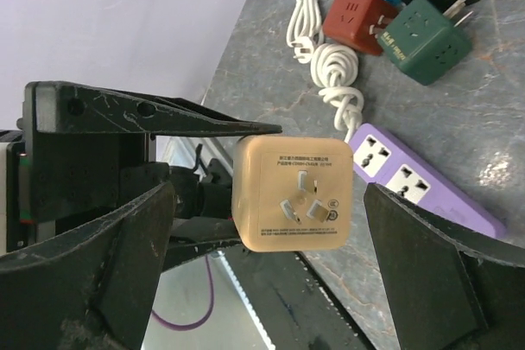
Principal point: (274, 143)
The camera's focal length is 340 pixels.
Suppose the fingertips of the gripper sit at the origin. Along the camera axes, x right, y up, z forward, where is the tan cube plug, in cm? (1.1, -0.3, 1.4)
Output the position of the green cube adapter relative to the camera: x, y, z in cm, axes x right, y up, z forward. (13.7, 9.3, 29.7)
